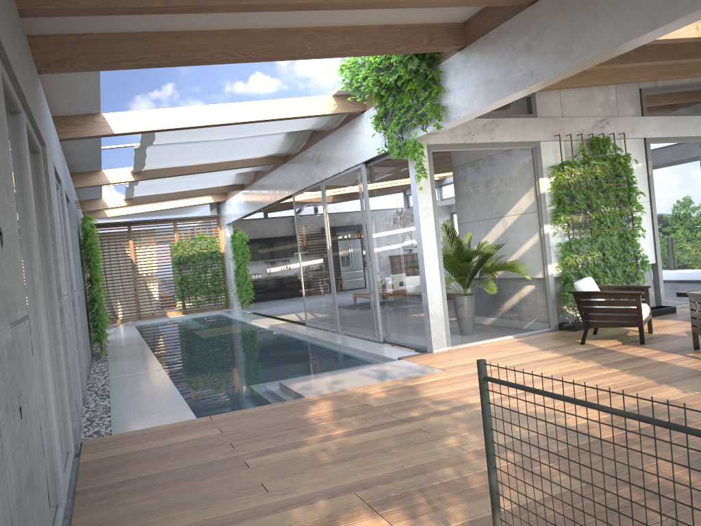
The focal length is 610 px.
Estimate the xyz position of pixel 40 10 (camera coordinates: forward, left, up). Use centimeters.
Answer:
(388, 198, 161)

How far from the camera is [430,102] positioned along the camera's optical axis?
6931mm

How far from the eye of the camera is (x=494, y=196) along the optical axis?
8.20 meters

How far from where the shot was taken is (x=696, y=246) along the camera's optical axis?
9.62 metres

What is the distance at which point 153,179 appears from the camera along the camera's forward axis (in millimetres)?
12831

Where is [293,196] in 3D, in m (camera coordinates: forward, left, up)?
(12.50, 1.18, 1.37)

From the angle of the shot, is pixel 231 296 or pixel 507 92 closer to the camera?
pixel 507 92

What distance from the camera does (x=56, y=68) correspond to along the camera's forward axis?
4963mm

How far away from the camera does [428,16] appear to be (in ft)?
19.9

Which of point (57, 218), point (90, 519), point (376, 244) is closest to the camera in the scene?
point (90, 519)

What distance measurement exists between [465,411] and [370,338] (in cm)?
470

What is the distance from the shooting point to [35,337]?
3.46 meters

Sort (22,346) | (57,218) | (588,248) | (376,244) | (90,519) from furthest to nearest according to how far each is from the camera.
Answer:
(376,244)
(588,248)
(57,218)
(90,519)
(22,346)

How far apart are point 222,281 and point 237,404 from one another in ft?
46.8

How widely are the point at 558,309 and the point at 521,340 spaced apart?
39.5 inches

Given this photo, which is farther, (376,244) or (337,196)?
(337,196)

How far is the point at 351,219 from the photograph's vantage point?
9.79m

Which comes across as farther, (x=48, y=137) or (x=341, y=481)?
(x=48, y=137)

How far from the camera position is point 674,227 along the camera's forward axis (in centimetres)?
945

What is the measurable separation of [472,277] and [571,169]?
7.03 ft

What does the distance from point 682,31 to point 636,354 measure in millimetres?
3436

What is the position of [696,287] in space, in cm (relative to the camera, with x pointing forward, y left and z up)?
(960, -547, -38)

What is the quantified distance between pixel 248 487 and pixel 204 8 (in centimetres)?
325
